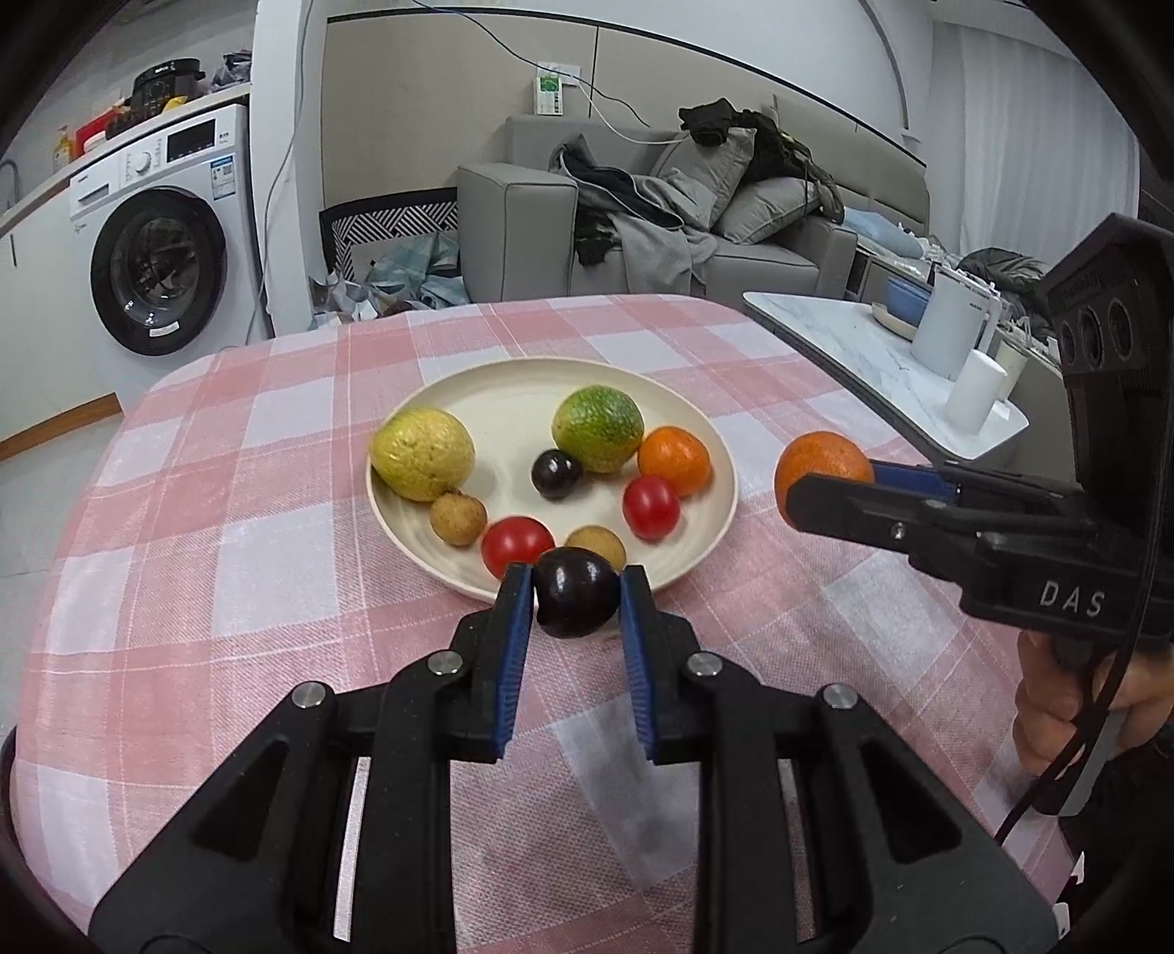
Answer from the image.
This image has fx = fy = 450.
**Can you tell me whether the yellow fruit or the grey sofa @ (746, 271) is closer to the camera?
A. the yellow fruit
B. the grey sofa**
A. the yellow fruit

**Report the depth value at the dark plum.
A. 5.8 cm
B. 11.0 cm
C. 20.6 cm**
B. 11.0 cm

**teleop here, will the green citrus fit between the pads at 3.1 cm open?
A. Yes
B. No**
B. No

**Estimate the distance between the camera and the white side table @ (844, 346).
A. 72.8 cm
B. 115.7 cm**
A. 72.8 cm

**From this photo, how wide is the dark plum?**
2.2 cm

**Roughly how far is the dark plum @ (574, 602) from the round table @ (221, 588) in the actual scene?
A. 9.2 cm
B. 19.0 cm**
B. 19.0 cm

